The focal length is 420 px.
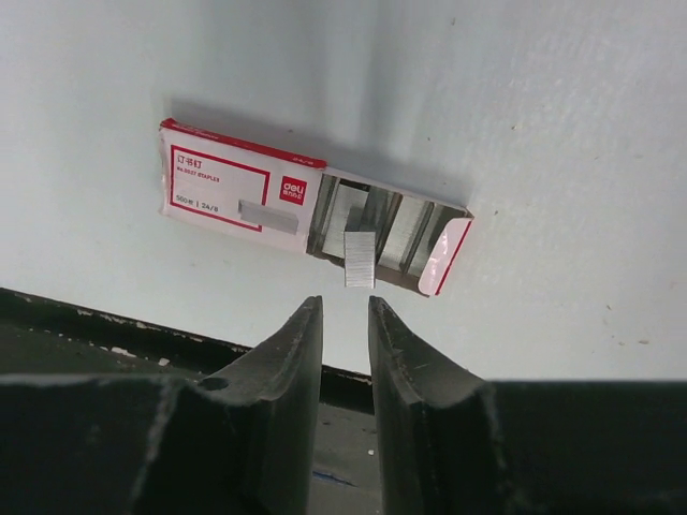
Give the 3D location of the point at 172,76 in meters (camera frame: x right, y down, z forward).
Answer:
(-0.070, -0.073, 0.165)

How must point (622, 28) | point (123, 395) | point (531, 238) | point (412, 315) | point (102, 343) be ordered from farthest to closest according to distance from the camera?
point (102, 343), point (412, 315), point (531, 238), point (622, 28), point (123, 395)

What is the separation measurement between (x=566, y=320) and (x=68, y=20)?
0.238m

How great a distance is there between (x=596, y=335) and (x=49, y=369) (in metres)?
0.306

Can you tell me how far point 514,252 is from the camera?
17.2 centimetres

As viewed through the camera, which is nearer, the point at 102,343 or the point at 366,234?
the point at 366,234

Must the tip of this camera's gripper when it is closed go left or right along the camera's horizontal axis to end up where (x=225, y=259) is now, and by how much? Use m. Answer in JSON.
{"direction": "left", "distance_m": 0.057}

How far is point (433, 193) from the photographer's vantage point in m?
0.167

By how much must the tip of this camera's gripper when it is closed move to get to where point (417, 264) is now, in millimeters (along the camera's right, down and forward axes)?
(29, -15, 24)

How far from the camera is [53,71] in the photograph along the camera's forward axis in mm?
173

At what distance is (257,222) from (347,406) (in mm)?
116

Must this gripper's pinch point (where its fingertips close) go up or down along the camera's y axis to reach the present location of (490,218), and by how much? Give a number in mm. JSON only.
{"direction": "up", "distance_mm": 34}

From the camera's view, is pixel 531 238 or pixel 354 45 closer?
pixel 354 45

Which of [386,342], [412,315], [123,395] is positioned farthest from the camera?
[412,315]

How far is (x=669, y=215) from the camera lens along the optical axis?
0.154m

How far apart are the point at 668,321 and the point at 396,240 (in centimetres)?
11.9

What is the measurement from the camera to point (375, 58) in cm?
14.9

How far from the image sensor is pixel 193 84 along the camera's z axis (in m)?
0.164

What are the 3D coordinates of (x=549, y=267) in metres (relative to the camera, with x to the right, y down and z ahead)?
(0.083, 0.003, 0.172)

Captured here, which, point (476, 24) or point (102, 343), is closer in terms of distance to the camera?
point (476, 24)

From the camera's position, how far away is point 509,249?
172mm

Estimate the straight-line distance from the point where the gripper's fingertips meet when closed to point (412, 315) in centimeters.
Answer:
5.6

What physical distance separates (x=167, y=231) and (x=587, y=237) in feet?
0.601

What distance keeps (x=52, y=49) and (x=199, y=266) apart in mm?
107

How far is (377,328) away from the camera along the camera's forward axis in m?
0.113

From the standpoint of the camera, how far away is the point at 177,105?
0.170 meters

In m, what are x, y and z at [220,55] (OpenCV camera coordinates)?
(-0.048, -0.078, 0.158)
